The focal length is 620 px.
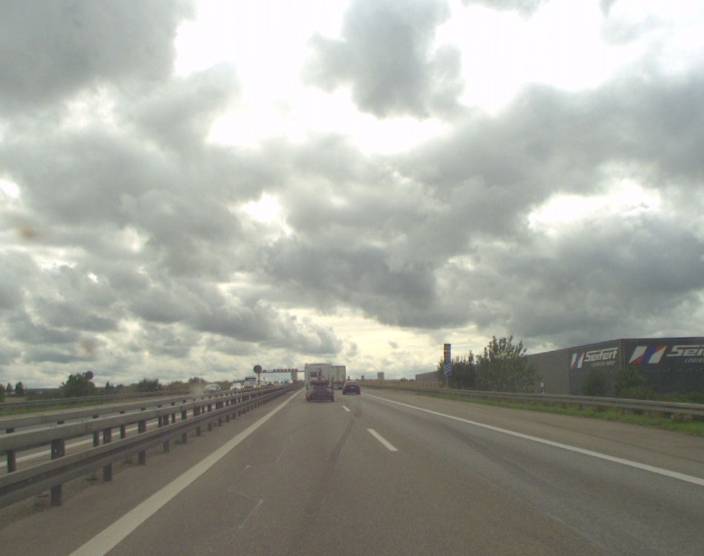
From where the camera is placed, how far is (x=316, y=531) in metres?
5.90

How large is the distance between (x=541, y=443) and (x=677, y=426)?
6.58 m

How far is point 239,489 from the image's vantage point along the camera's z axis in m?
8.22

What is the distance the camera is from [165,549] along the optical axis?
5.25 meters

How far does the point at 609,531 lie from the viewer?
19.5 feet

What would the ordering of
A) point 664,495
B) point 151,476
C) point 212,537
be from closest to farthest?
point 212,537 → point 664,495 → point 151,476

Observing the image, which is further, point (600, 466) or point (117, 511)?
point (600, 466)

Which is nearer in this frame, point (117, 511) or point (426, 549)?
point (426, 549)

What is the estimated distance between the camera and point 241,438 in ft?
52.6

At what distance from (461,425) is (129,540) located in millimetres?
15483

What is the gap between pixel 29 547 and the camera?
5.23m

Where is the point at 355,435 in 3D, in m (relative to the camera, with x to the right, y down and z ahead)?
(0.06, 4.22, 16.55)

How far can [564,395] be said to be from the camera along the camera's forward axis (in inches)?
1120

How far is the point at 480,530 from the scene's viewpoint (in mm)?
5936

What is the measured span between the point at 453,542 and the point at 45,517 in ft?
15.0

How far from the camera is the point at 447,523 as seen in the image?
246 inches

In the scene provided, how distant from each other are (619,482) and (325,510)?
455cm

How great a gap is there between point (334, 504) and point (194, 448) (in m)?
7.45

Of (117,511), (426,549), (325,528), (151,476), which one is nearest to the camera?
(426,549)

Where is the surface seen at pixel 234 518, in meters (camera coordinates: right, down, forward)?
(-1.30, 2.60, 6.47)

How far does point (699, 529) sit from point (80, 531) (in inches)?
244

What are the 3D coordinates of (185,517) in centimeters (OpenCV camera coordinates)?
(-187, 263, 655)

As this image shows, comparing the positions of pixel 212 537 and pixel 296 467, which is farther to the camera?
pixel 296 467
